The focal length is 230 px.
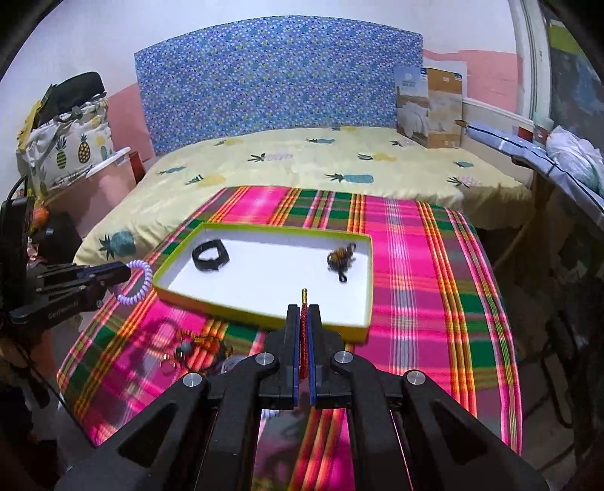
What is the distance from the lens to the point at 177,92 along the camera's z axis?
3.500ft

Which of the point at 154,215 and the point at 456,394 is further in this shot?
the point at 154,215

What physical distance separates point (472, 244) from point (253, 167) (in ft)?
2.694

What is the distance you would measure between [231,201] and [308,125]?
45.66 inches

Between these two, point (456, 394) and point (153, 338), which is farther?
point (153, 338)

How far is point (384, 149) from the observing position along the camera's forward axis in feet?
3.509

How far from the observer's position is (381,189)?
2.210 ft

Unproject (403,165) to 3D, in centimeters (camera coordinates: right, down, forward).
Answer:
(43.1, -36.9, 85.8)

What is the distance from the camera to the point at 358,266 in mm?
317

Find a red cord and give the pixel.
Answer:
[303, 340]

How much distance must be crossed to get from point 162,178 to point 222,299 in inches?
36.56

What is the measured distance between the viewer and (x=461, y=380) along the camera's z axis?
0.174m

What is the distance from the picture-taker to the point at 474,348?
0.650ft

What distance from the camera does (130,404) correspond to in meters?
0.161

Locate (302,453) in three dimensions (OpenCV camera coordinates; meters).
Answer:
(0.002, 0.169, 0.143)

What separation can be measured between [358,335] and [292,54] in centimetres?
155.1

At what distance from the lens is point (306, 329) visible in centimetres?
10.0

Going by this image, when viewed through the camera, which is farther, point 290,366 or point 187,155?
point 187,155
